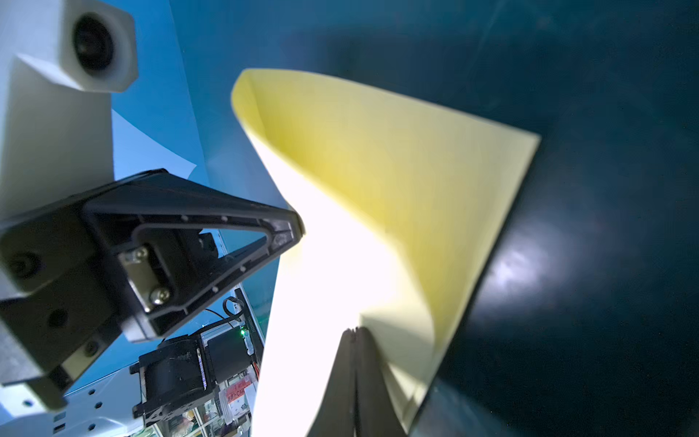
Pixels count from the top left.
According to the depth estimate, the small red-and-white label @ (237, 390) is 0.085 m from the camera.
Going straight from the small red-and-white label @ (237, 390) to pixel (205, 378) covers 0.342 m.
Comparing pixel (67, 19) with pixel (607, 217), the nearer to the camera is pixel (607, 217).
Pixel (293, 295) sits 0.134 m from the camera.
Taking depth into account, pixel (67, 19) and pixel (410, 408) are 0.166 m apart.
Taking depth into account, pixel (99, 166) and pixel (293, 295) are 0.102 m apart.
